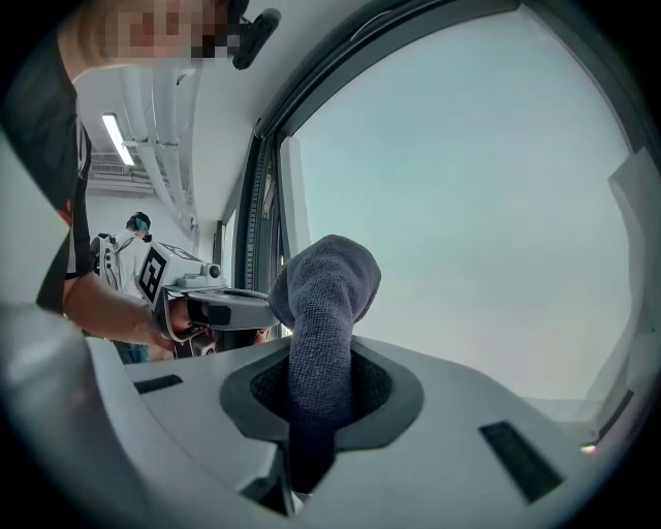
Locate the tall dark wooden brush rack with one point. No tall dark wooden brush rack in this image.
Where in the image do you see the cloth, and how far from the camera (in centimetres)? (322, 301), 8.7 cm
Locate the pale pane with one point. (466, 206)
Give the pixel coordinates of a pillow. Not in frame.
